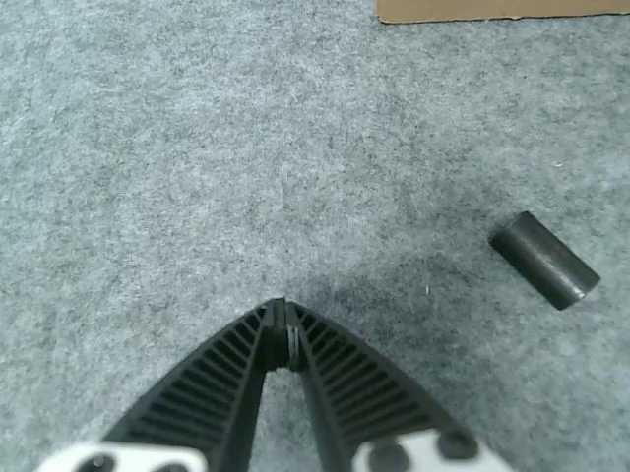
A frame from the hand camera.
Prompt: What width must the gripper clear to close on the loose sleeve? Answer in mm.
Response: 18

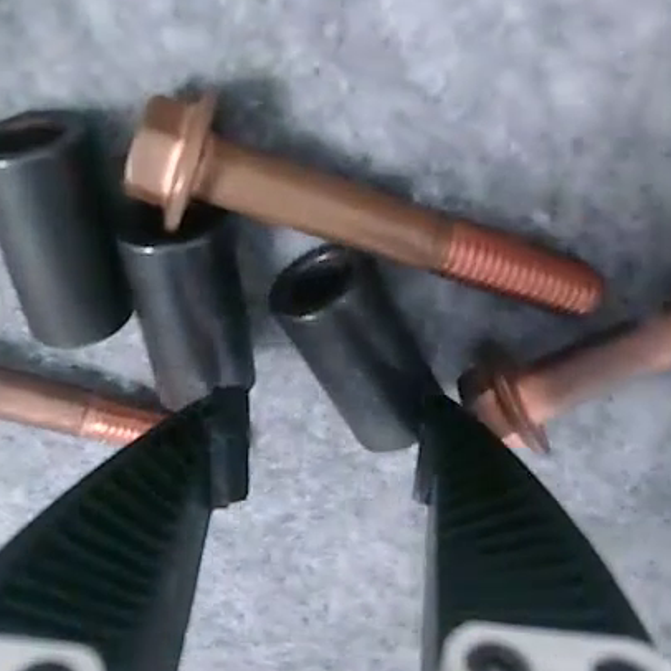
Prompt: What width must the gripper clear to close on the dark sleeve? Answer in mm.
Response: 17

